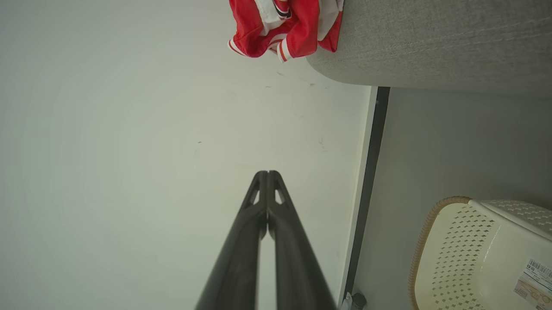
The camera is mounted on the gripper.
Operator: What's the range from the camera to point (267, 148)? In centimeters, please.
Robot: Maybe 66.1 centimeters.
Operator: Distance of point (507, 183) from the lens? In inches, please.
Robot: 14.1 inches.
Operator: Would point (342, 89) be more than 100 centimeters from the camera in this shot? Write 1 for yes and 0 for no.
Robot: 0
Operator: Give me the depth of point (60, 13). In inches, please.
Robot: 17.1 inches or so.
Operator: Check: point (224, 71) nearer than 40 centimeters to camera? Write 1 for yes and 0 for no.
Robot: 0
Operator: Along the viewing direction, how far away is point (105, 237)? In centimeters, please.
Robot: It's about 71.0 centimeters away.
